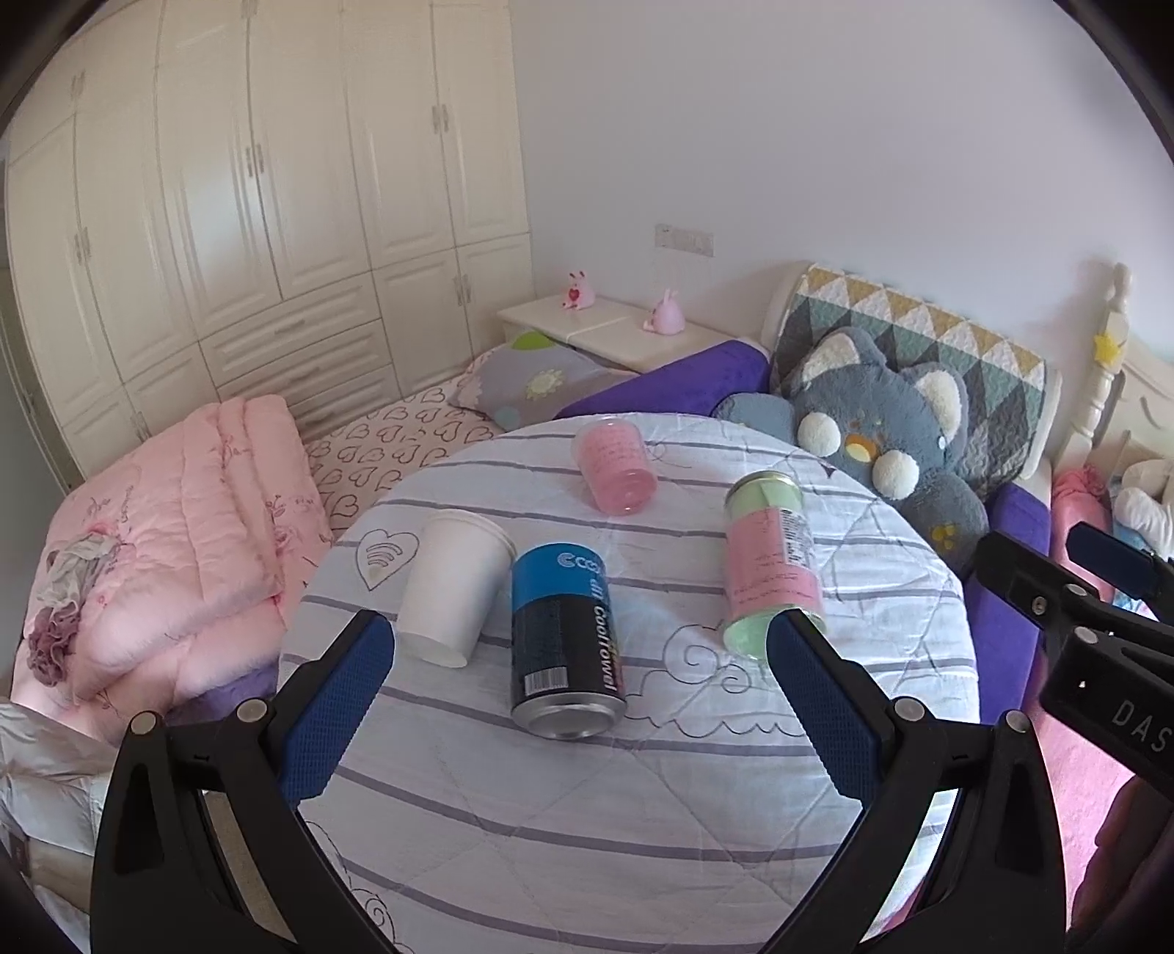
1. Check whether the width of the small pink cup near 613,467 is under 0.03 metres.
no
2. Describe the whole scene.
A bedroom is seen from behind a black gripper with blue pads, facing a round surface with a striped cloth that holds cups and cans. Behind it are a bed with a pink quilt, a large plush toy and a patterned cushion. Cream wardrobes stand along the left wall.
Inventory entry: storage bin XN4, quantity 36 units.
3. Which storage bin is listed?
The listed storage bin is XN4.
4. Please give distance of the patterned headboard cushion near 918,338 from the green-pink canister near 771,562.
0.842 metres
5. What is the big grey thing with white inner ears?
A plush toy
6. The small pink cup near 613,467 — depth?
0.370 metres
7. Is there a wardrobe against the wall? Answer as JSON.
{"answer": "yes"}
